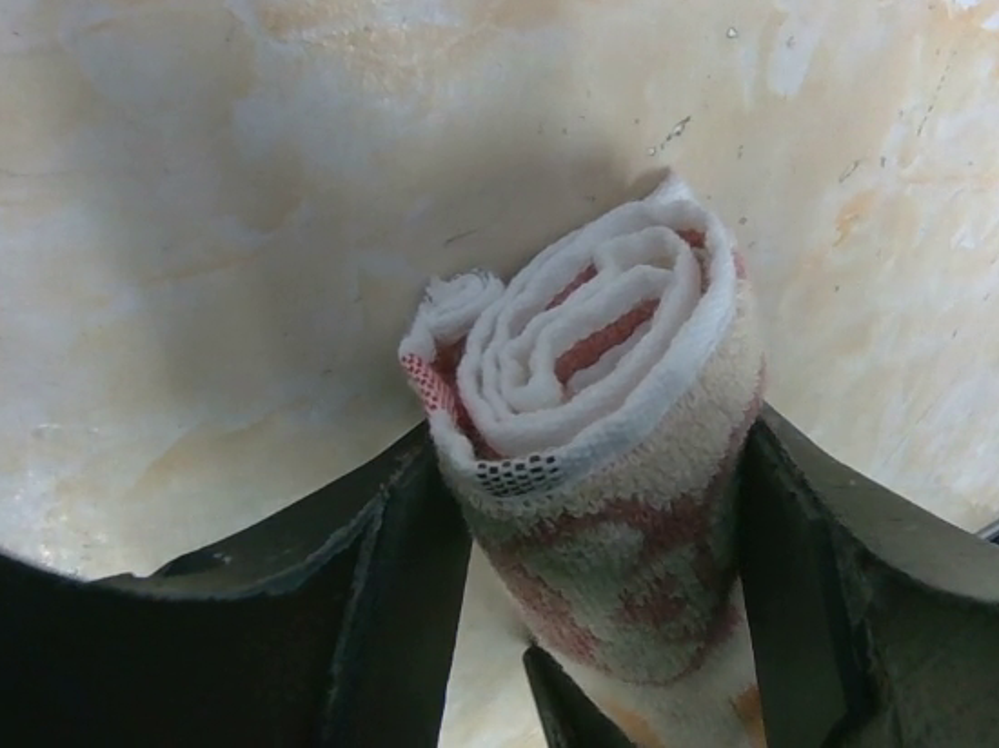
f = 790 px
Operator: Is the towel near <587, 367> at a distance of less than 65 mm from the tips of the gripper fingers?
[1] No
[2] Yes
Robot: [2]
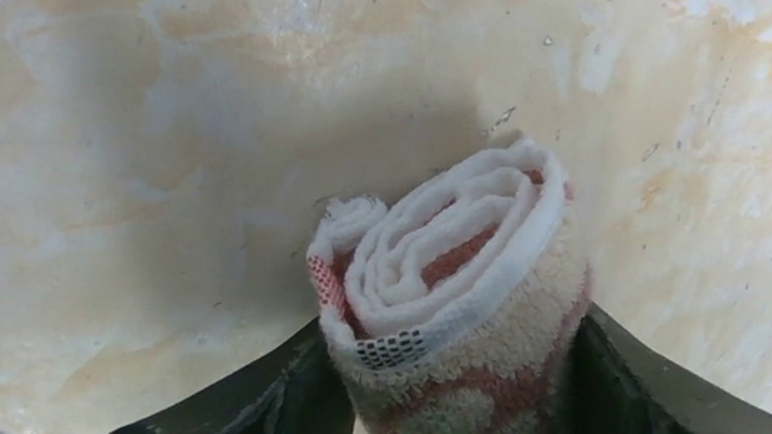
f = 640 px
Operator: Is the towel near <450, 270> at a distance of less than 85 mm from the tips of the gripper fingers?
[1] Yes
[2] No
Robot: [1]
